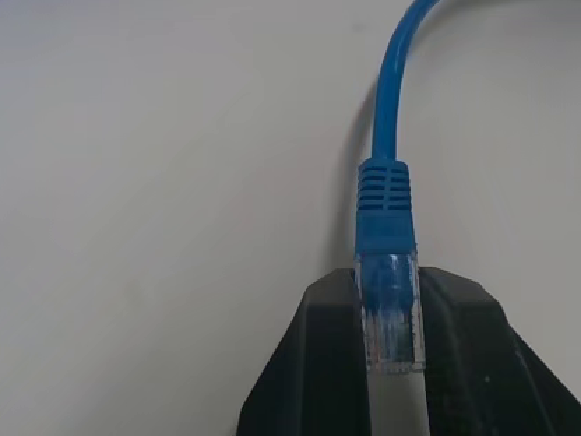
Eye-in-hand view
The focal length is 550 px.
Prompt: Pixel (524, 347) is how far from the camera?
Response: 0.07 m

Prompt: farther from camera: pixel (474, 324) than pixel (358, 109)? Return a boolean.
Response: false

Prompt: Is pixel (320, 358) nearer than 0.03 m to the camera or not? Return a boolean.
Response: false

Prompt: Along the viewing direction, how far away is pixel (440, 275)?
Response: 0.09 m

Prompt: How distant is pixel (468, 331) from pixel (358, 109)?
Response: 0.09 m

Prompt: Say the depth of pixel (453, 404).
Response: 0.07 m

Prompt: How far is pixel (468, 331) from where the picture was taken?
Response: 0.07 m

